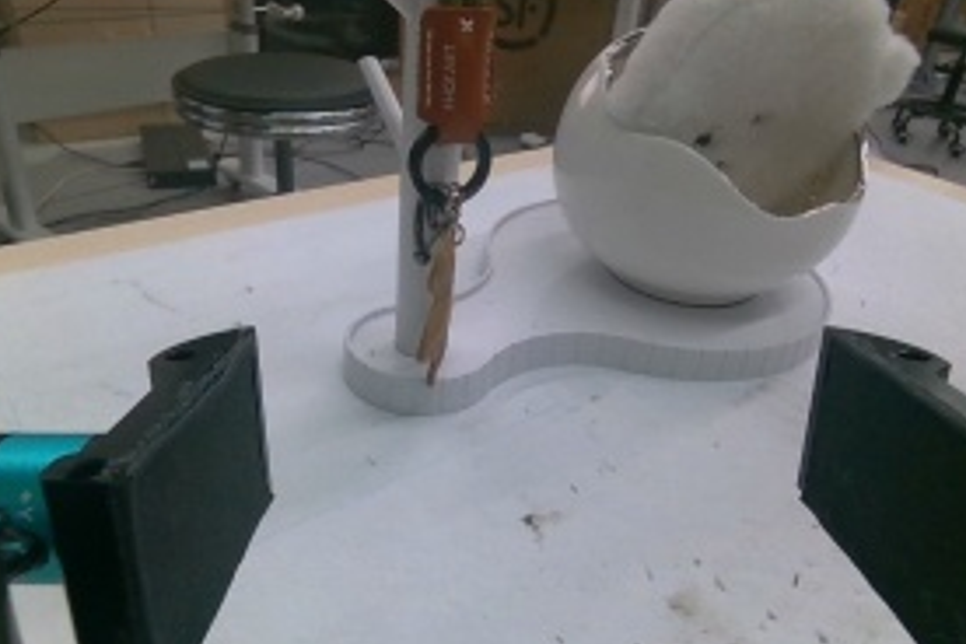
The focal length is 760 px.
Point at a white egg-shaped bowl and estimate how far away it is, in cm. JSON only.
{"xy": [663, 218], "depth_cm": 29.9}
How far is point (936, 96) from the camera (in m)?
3.399
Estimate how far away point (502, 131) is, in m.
2.485
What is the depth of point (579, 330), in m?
0.312
